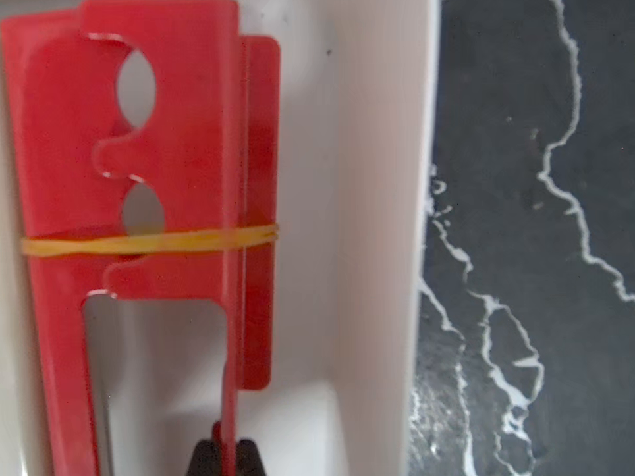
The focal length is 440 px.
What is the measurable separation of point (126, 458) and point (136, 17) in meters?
0.104

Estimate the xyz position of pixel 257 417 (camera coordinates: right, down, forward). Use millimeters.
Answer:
(-16, 42, 115)

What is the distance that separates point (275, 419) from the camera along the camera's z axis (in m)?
0.115

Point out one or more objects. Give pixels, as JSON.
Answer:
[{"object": "storage box", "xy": [391, 153]}]

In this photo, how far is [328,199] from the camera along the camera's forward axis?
10.6cm

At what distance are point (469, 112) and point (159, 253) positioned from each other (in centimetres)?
7.5

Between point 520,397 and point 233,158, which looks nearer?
point 233,158

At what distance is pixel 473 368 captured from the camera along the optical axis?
0.118 m

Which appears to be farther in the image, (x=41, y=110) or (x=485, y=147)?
(x=485, y=147)

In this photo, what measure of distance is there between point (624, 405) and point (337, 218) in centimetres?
7.8

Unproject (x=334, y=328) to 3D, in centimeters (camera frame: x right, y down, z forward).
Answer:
(0.3, 2.0, 11.2)

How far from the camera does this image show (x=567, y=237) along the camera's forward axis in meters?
0.114

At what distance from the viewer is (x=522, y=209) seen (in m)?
0.112

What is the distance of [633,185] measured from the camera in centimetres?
11.2

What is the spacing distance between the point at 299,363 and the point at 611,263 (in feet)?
0.243

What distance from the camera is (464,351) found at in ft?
0.385

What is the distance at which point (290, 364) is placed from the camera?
0.113m
